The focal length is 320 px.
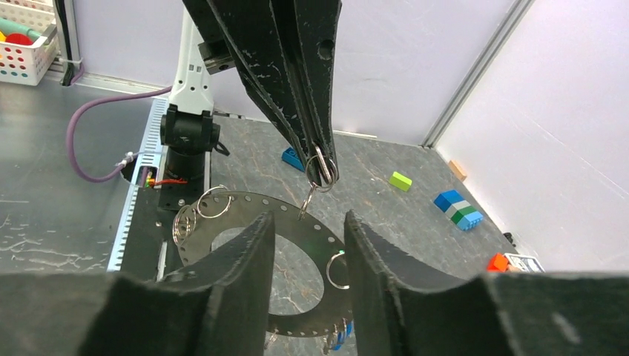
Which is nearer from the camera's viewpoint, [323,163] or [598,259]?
[323,163]

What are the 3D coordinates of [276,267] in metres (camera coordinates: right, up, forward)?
(-0.058, -0.140, 0.507)

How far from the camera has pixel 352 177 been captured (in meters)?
0.763

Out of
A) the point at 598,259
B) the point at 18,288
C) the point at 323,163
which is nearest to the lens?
the point at 18,288

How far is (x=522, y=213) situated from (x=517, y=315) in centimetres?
91.1

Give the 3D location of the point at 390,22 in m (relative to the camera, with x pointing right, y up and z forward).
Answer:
(0.194, 0.392, 0.799)

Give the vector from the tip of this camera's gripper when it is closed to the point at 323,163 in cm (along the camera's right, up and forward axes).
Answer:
(0.7, 2.5, 2.5)

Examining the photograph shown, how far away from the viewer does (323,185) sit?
187 millimetres

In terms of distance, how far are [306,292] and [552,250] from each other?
599 mm

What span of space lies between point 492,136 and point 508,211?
21.1 cm

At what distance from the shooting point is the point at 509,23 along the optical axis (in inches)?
33.30

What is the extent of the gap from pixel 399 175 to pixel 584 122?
403 mm

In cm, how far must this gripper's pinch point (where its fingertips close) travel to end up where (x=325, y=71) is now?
6.7

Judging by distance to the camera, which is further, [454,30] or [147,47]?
[454,30]

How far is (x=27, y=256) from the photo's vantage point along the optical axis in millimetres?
394

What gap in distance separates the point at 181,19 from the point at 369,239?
755 mm

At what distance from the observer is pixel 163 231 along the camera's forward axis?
48.3 cm

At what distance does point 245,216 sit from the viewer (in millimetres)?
189

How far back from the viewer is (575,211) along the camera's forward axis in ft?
2.249

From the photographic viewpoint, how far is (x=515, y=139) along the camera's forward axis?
82.2cm

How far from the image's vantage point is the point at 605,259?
0.632 m

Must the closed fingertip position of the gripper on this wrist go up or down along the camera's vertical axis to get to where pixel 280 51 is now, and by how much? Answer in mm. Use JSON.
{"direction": "up", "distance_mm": 70}

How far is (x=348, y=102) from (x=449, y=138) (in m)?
0.364

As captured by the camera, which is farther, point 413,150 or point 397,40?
point 413,150

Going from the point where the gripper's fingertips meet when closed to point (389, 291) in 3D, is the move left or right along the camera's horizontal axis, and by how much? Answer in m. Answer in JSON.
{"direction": "right", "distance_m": 0.017}

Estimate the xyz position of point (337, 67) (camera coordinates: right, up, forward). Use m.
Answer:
(0.066, 0.296, 0.851)

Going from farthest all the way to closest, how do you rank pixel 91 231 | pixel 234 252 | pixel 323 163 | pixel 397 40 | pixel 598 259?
pixel 397 40
pixel 598 259
pixel 91 231
pixel 323 163
pixel 234 252
